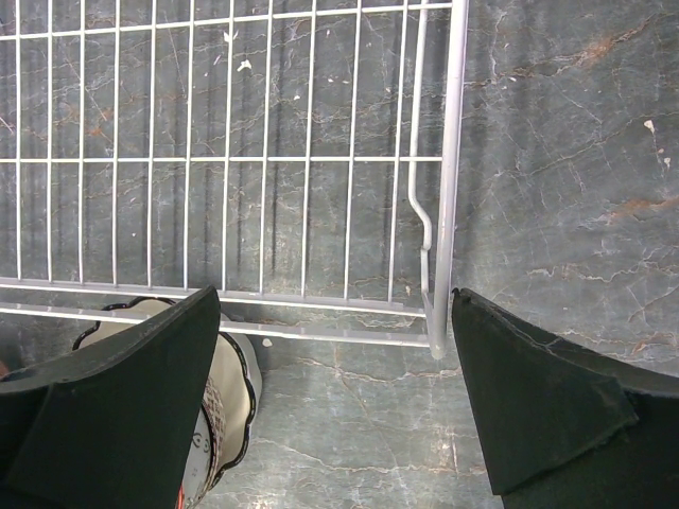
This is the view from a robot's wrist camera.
Ranking pixel x=650, y=241 and pixel x=137, y=213 by depth, the farther comes out as pixel x=137, y=213.
The estimated depth of pixel x=588, y=448 from the camera is 6.9 cm.
Pixel x=348, y=312 sits 29.5 cm from the camera.
Between pixel x=109, y=54 and pixel x=647, y=38, the nearer to the camera turns out to be pixel x=647, y=38.
From where the picture was taken, pixel x=607, y=87 is about 25.3 cm away.
In the real scene, pixel x=109, y=54 and pixel x=647, y=38 are separated by 37.1 cm, point to point.
distance from pixel x=348, y=312 to pixel x=650, y=241 is roughly 19.7 cm
